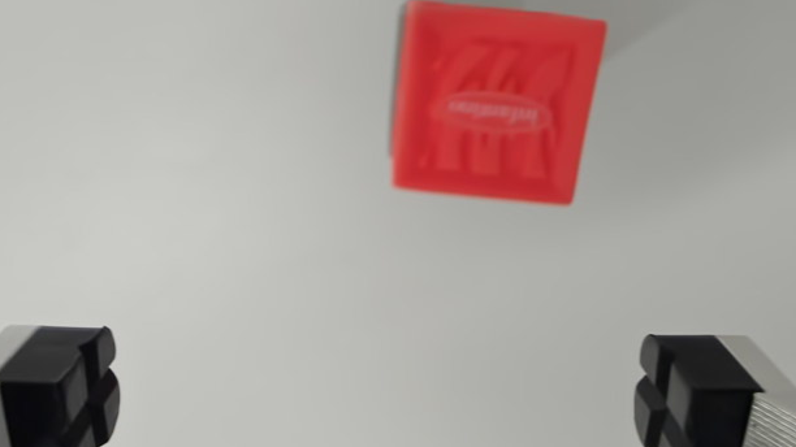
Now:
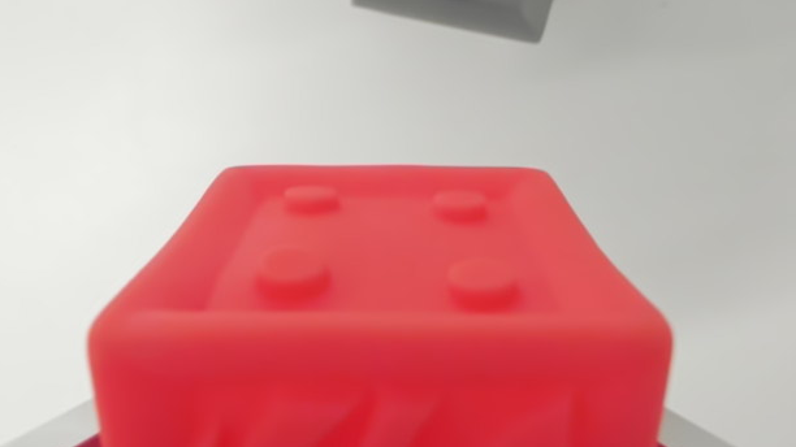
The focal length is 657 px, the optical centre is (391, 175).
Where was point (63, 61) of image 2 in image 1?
[168, 196]
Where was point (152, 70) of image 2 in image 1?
[236, 195]
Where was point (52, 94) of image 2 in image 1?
[161, 220]
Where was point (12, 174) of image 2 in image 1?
[134, 283]
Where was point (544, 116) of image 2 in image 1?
hidden
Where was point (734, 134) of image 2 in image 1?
[690, 197]
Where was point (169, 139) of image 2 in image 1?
[252, 245]
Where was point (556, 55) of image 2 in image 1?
hidden
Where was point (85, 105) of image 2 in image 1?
[186, 226]
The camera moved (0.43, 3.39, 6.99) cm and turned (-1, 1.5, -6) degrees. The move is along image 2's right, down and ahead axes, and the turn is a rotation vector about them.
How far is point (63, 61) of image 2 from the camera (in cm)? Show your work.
Match in image 1: (168, 196)
Lens distortion: small
Corrected for the turn = (168, 196) rotated by (1, -1.5, 6) degrees = (148, 160)
Disparity in y = 160 - 61 = 99 px
Pixels from centre = 160 - 175 = -15 px
Depth = (focal length × move down - pixels from centre × move ahead) / disparity = (657 × 3.39 - (-15) × 6.99) / 99 = (2227.23 - (-104.85)) / 99 = 2332.08 / 99 = 23.6 cm
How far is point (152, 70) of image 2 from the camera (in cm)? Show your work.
Match in image 1: (236, 195)
Lens distortion: small
Corrected for the turn = (236, 195) rotated by (1, -1.5, 6) degrees = (217, 166)
Disparity in y = 166 - 70 = 96 px
Pixels from centre = 166 - 175 = -9 px
Depth = (focal length × move down - pixels from centre × move ahead) / disparity = (657 × 3.39 - (-9) × 6.99) / 96 = (2227.23 - (-62.91)) / 96 = 2290.14 / 96 = 23.9 cm
